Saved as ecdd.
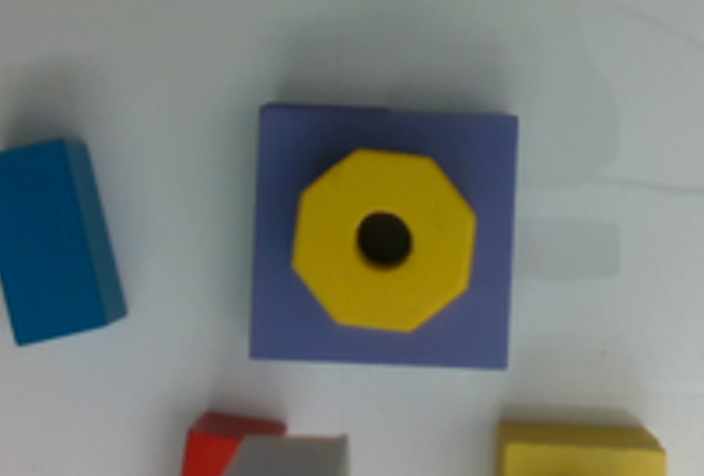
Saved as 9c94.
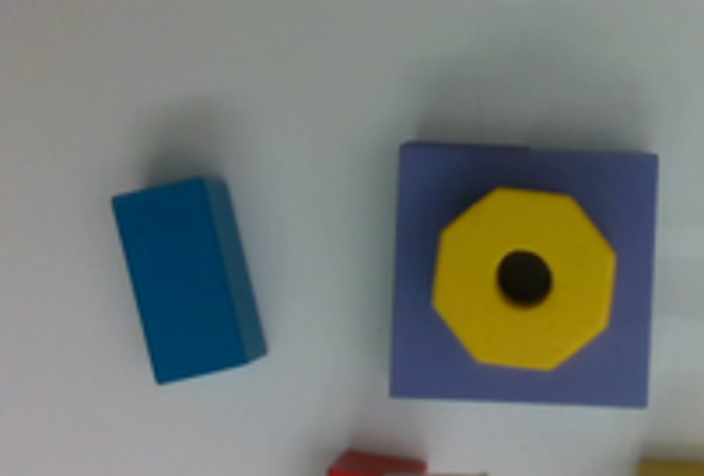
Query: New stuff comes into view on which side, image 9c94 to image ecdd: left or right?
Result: right
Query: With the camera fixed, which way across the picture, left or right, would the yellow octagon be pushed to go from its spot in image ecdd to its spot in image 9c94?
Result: right
